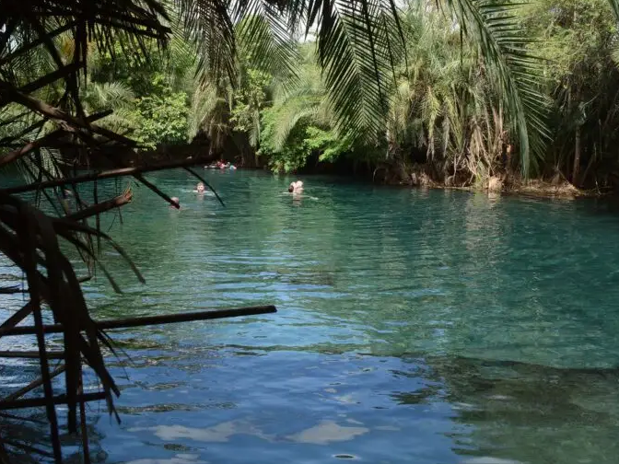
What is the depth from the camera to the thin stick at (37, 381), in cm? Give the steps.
Edge pixels: (8, 400), (64, 366)
Actual size across the line of sight ≈ 22.7 cm
Size in pixels = √((64 - 8)² + (400 - 366)²) = 66 px
Focal length ≈ 860 px
Depth = focal length · actual size / size in pixels = 860 · 22.7 / 66 = 295.8 cm
